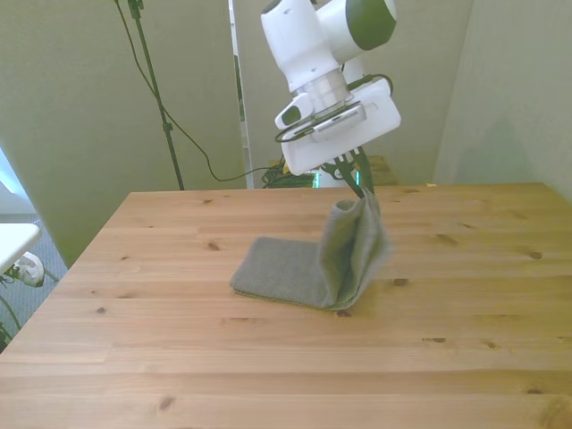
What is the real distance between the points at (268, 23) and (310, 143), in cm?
18.6
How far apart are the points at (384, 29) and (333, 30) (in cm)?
7.7
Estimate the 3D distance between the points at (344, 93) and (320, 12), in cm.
14.3
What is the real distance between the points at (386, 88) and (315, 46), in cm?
13.5
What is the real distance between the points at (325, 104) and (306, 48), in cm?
8.3
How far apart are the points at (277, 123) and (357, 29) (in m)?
0.185
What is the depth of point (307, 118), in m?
0.562
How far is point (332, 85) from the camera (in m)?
0.529
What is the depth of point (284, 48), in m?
0.518
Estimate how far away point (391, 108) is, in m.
0.560
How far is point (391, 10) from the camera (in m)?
0.529
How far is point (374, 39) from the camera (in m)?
0.545
